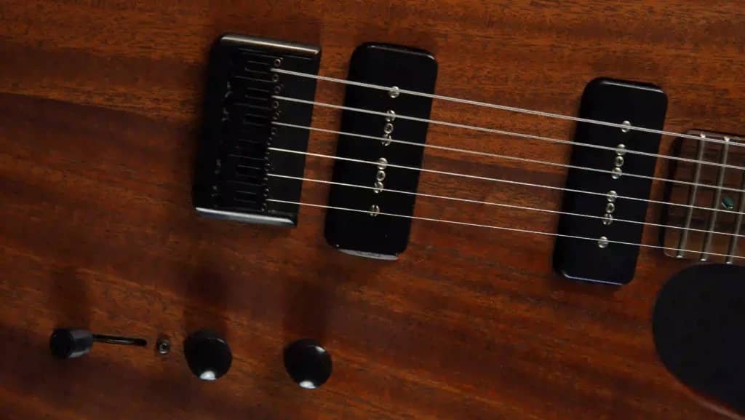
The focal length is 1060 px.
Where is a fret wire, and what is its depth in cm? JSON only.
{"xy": [715, 203], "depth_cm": 45.6}
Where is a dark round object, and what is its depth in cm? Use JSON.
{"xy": [207, 354], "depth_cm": 40.7}
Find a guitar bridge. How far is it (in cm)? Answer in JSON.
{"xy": [254, 129], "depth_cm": 40.4}
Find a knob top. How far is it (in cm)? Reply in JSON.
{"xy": [308, 363], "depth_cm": 41.2}
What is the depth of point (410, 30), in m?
0.418
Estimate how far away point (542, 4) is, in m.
0.425
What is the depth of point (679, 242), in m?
0.454
